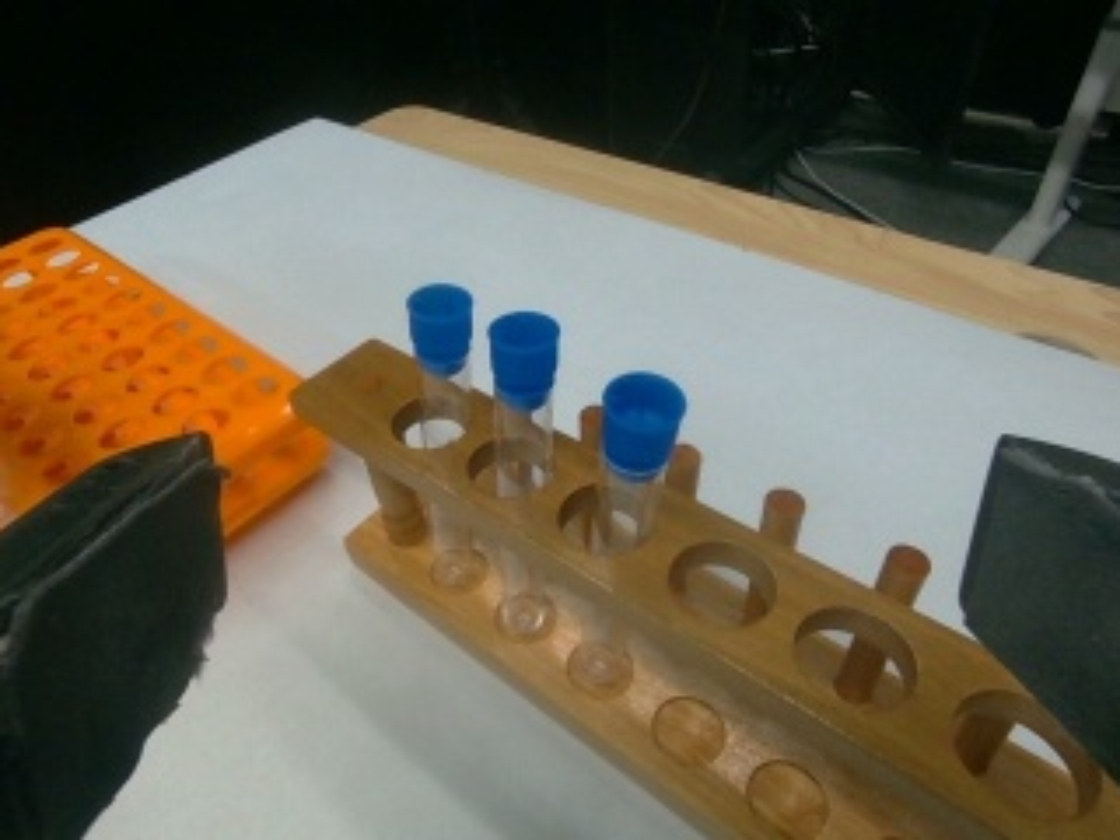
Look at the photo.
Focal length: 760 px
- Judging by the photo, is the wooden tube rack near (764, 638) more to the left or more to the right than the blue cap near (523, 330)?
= right
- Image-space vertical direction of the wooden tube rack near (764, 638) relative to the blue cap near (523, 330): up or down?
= down
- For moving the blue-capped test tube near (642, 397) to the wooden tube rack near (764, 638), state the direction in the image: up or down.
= down
